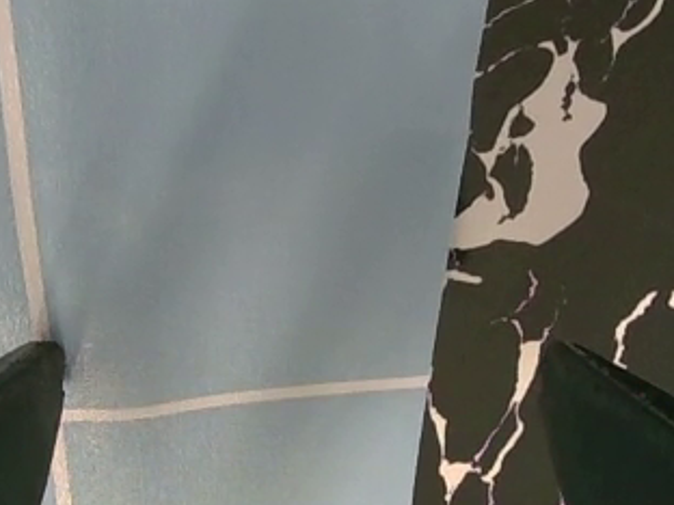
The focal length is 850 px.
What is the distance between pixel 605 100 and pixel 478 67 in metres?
0.027

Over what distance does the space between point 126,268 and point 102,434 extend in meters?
0.038

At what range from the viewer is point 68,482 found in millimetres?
166

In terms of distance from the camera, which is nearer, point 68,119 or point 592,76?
point 68,119

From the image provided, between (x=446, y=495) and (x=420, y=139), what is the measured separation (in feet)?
0.299

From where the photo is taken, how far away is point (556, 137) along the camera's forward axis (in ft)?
0.507

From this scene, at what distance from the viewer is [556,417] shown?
14.4cm

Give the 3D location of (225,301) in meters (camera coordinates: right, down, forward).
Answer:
(-0.020, 0.009, 0.154)

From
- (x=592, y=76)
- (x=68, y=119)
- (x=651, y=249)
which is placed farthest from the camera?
(x=651, y=249)

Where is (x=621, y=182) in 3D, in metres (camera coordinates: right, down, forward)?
(0.054, -0.013, 0.163)

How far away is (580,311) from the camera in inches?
7.01

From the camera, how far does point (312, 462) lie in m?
0.181

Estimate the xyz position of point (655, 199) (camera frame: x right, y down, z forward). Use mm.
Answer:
(62, -10, 168)

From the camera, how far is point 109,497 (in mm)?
171

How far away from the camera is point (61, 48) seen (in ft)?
0.408

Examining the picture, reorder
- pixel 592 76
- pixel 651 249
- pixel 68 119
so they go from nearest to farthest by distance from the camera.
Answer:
pixel 68 119, pixel 592 76, pixel 651 249

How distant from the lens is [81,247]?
14.2 centimetres

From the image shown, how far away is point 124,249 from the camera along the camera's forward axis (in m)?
0.144

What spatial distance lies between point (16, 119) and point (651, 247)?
12.3cm

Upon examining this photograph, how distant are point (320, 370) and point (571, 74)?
0.239 feet

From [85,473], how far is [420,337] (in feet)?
0.237

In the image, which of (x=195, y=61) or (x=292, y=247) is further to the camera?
(x=292, y=247)
